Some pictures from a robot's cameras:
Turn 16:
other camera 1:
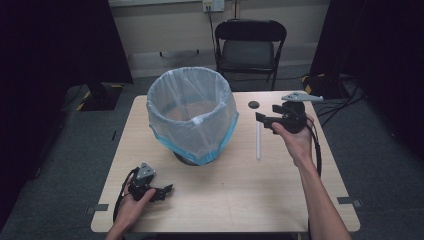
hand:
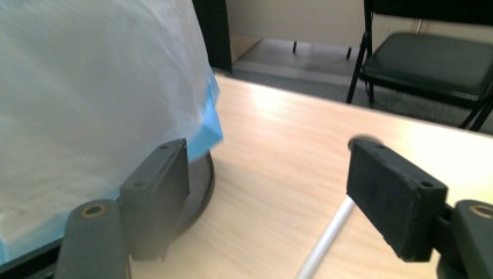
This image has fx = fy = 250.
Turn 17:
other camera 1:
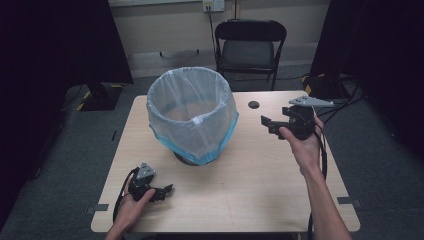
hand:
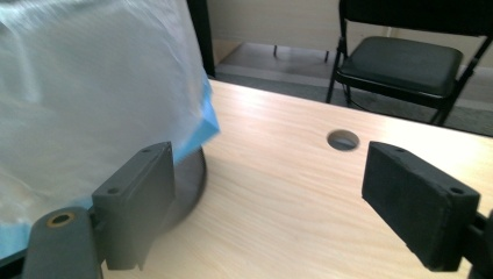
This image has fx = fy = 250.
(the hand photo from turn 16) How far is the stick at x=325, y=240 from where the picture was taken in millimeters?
Approximately 276 mm
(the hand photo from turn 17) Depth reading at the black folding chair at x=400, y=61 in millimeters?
Approximately 1002 mm
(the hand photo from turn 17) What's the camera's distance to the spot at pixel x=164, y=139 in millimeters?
Approximately 209 mm
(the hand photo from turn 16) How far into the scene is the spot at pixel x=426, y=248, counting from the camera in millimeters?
Approximately 71 mm
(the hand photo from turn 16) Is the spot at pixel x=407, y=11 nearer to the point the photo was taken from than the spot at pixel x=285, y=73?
Yes
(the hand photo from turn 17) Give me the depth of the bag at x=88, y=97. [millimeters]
Approximately 156 mm
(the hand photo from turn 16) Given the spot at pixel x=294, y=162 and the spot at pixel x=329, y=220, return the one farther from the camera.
The spot at pixel x=294, y=162
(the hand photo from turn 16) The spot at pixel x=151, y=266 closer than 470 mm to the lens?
Yes
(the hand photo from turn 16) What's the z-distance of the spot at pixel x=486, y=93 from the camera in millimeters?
Approximately 765 mm
